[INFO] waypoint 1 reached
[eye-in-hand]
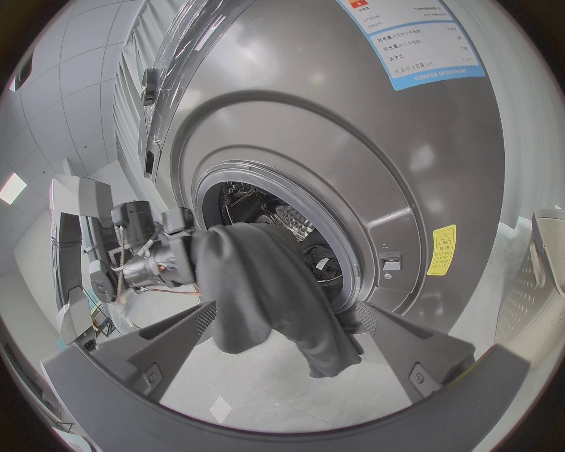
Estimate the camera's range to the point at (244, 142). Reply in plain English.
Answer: The point at (244, 142) sits 5.5 inches from the camera.
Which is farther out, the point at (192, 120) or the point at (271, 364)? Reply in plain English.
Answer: Checking the point at (192, 120) against the point at (271, 364), the farther from the camera turns out to be the point at (271, 364).
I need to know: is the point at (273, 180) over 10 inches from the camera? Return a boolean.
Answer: False
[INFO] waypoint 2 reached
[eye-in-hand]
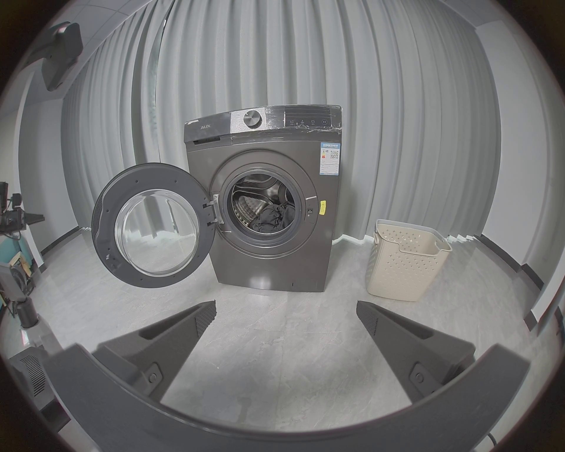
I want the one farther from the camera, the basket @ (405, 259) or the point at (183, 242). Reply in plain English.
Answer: Seen from the camera, of the basket @ (405, 259) and the point at (183, 242) the further one is the point at (183, 242).
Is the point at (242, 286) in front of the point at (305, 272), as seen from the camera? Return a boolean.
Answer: False
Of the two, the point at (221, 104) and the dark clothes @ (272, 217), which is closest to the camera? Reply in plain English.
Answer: In this photo, of the point at (221, 104) and the dark clothes @ (272, 217), the one closer to the camera is the dark clothes @ (272, 217).
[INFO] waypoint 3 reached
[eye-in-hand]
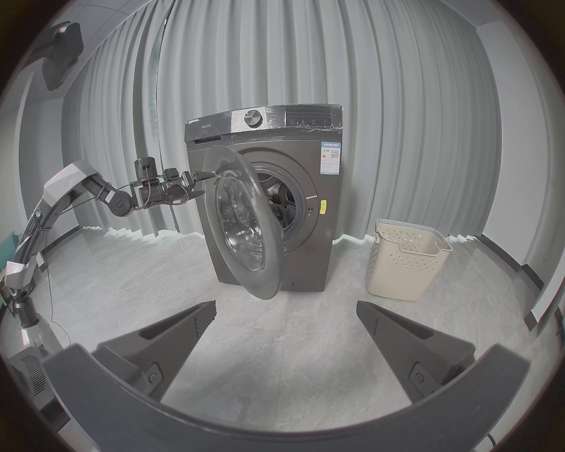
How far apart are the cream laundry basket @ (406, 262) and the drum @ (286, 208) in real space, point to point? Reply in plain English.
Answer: The distance of the cream laundry basket @ (406, 262) from the drum @ (286, 208) is about 24.6 inches.
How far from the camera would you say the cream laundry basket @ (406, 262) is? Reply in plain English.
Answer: Seen from the camera, the cream laundry basket @ (406, 262) lies at a depth of 22.4 inches.
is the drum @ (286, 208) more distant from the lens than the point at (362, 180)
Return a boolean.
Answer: False
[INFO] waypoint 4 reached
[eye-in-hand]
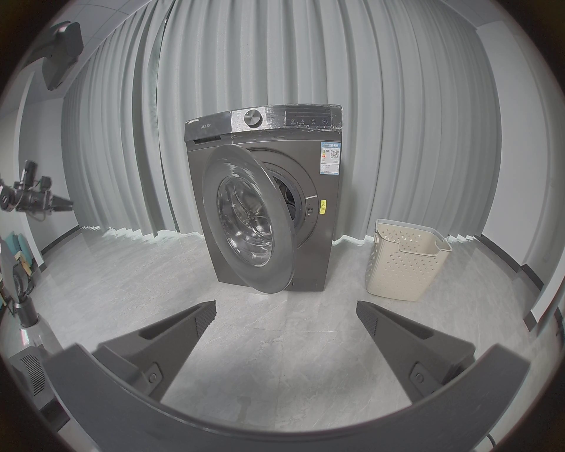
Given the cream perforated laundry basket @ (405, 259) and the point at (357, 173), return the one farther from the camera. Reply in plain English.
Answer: Of the cream perforated laundry basket @ (405, 259) and the point at (357, 173), the one sitting further away is the point at (357, 173).
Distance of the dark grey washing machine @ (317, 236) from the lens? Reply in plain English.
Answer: From where the picture was taken, the dark grey washing machine @ (317, 236) is about 24.3 inches away.
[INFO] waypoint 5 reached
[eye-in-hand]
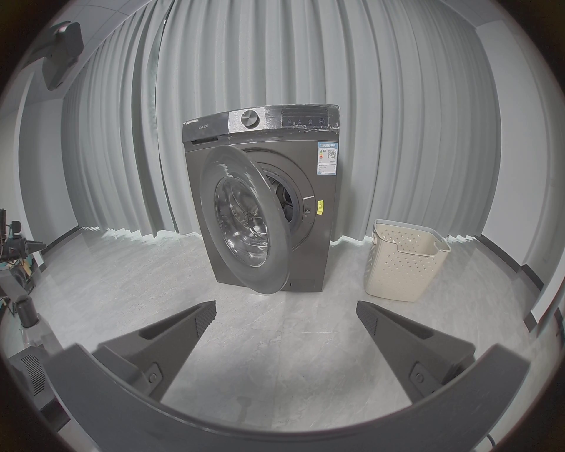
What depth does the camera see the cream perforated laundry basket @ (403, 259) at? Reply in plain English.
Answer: The distance between the lens and the cream perforated laundry basket @ (403, 259) is 22.3 inches.
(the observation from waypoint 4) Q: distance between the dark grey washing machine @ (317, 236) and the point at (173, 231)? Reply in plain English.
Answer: The straight-line distance between the dark grey washing machine @ (317, 236) and the point at (173, 231) is 59.4 inches.
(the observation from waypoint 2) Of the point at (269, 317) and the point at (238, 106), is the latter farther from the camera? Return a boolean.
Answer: True
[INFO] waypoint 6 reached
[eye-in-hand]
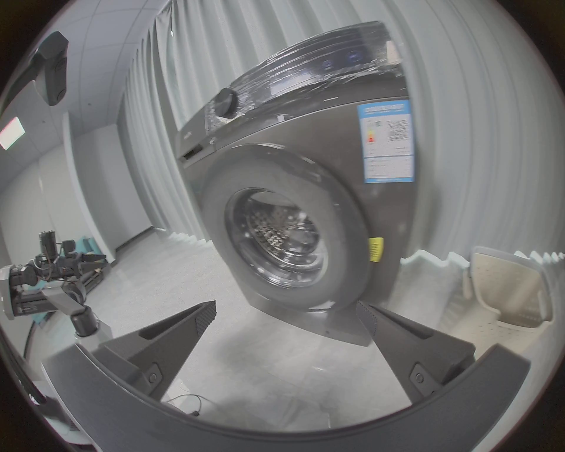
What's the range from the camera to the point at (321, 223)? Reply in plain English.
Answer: The point at (321, 223) lies at roughly 11.4 inches from the camera.
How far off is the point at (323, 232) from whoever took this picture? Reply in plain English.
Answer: The point at (323, 232) appears at a camera distance of 11.6 inches.
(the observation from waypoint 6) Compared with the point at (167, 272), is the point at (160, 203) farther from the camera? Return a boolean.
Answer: True
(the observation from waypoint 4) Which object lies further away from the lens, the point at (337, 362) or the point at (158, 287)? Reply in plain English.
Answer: Of the two, the point at (337, 362) and the point at (158, 287), the farther is the point at (158, 287).
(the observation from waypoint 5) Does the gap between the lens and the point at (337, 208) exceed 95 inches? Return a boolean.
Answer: False
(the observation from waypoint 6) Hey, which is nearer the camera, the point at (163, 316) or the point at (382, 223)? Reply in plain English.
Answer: Of the point at (163, 316) and the point at (382, 223), the camera is closer to the point at (382, 223).
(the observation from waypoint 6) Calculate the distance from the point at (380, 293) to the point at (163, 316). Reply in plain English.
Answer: The straight-line distance between the point at (380, 293) and the point at (163, 316) is 47.1 inches.
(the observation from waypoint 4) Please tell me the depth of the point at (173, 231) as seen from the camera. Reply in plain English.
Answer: The point at (173, 231) lies at roughly 55.1 inches from the camera.
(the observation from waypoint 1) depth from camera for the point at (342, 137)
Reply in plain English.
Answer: From the lens, the point at (342, 137) is about 3.6 inches away.
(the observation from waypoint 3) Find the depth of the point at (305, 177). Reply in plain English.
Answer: The depth of the point at (305, 177) is 20.7 inches.
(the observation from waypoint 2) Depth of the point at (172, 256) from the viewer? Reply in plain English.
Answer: The depth of the point at (172, 256) is 42.3 inches.
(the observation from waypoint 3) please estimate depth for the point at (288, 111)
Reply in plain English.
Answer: The point at (288, 111) appears at a camera distance of 16.9 inches.
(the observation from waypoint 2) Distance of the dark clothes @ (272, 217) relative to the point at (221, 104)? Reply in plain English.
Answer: The segment joining the point at (221, 104) and the dark clothes @ (272, 217) has a length of 37.0 inches.
